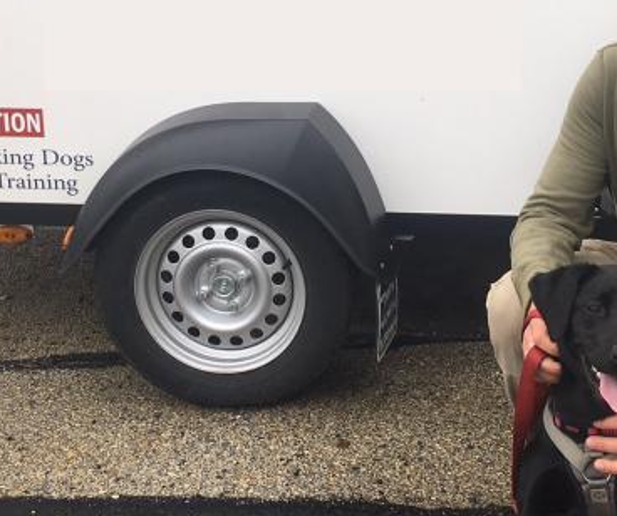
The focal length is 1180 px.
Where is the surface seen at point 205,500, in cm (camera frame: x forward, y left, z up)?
(344, 30, -71)

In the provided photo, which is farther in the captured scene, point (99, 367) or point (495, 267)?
point (495, 267)

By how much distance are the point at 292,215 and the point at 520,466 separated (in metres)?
1.39

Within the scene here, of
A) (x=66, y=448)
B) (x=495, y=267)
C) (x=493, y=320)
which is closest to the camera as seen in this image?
(x=493, y=320)

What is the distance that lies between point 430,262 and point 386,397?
4.61ft

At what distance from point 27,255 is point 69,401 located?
1.75 m

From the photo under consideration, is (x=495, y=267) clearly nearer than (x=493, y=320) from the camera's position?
No

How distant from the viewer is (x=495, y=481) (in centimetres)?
352

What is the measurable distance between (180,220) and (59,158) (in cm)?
49

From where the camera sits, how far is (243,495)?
3.47 metres

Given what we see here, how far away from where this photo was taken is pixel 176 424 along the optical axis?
3.94 metres

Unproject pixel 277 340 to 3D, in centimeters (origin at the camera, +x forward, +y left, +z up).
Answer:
(400, 11, -28)

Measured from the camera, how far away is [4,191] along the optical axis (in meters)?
4.09

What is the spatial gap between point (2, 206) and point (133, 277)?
0.56 m

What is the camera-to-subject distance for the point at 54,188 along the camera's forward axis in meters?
4.05

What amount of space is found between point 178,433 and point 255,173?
90 cm

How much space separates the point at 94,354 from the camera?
4559 millimetres

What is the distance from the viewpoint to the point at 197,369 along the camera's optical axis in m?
4.01

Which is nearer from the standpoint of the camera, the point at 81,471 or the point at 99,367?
the point at 81,471

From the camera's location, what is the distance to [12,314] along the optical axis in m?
5.00

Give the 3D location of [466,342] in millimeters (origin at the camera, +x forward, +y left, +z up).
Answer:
(4586, -621, -332)

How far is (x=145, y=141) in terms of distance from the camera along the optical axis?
382 cm

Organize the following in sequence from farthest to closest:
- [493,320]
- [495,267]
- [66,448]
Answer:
[495,267], [66,448], [493,320]
